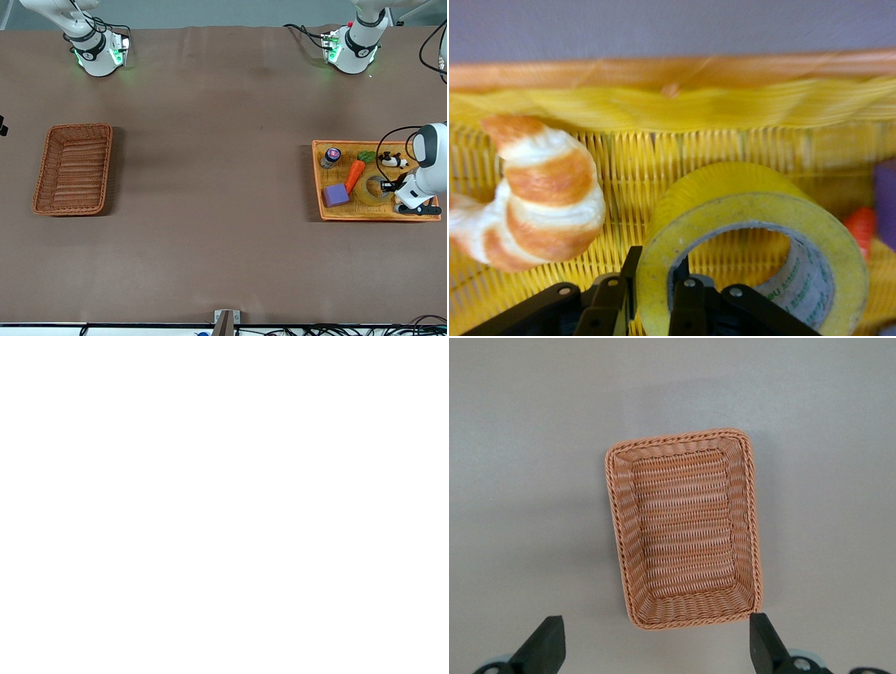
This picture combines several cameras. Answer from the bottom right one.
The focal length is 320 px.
From the camera, how far is the basket near <685, 528>?
A: 600 mm
B: 387 mm
A: 600 mm
Is pixel <747, 610> less than 390 mm away from where the picture was taken?
A: No
B: Yes
A: No
Pixel <759, 644> nearer to the lens than pixel <692, 428>?
A: No
B: Yes
B: Yes
Seen from the camera, which is farther off, pixel <835, 441> or pixel <483, 635>?
A: pixel <835, 441>
B: pixel <483, 635>
B: pixel <483, 635>
